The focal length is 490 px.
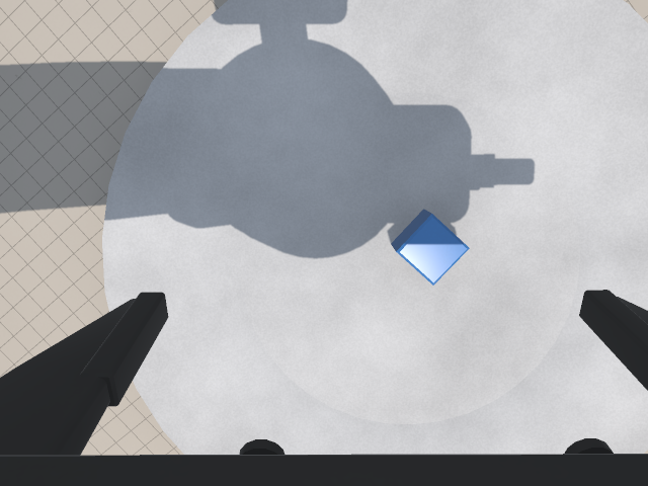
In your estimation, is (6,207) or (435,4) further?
(6,207)

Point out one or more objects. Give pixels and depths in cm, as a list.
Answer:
- plate [318,199]: 18.6 cm
- cube [429,246]: 17.0 cm

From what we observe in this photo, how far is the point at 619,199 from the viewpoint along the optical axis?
17.8 cm

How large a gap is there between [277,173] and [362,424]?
108mm

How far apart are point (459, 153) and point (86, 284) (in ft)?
0.513

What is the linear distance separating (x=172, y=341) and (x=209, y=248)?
1.54 inches

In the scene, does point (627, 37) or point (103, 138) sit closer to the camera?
point (627, 37)

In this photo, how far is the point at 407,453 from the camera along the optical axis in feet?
0.653

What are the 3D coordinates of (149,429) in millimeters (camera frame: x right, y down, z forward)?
(-75, 80, 209)

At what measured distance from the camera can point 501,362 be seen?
0.641 ft

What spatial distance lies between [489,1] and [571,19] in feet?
0.093

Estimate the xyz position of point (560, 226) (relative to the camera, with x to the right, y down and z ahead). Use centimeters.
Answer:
(9.0, -0.6, 18.6)

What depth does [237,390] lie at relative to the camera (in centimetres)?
19.4

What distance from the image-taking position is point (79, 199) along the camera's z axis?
19.3 centimetres

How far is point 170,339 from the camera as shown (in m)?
0.188

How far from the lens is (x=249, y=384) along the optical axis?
19.5 centimetres

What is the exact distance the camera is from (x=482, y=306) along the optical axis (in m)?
0.192
